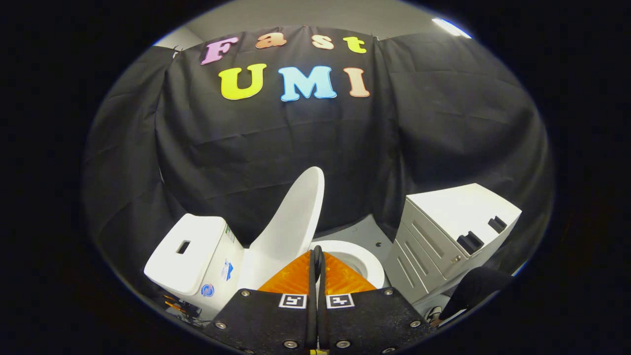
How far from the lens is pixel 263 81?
2.630 feet

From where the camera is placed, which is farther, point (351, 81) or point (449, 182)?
point (351, 81)

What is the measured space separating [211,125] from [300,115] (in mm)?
591

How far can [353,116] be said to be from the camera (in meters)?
1.033

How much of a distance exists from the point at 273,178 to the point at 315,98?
66.5cm

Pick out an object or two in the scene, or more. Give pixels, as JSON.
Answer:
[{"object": "white plastic toilet lid", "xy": [291, 222]}]

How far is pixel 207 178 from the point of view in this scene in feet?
2.908

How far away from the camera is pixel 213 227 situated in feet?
1.334

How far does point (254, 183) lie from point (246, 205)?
0.659 ft

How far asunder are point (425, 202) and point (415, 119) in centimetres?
76.9

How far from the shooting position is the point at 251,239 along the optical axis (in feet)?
3.767

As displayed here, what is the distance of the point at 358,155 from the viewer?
3.791 feet

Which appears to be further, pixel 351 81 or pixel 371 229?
pixel 371 229

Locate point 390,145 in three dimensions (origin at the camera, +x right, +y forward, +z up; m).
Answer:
(0.552, 1.150, 0.345)

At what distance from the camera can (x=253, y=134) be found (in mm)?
896

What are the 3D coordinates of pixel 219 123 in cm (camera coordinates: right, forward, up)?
(-63.3, 80.3, 43.6)

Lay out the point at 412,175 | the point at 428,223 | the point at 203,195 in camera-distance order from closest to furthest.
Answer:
1. the point at 428,223
2. the point at 203,195
3. the point at 412,175

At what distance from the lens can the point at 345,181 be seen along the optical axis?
120.2 centimetres
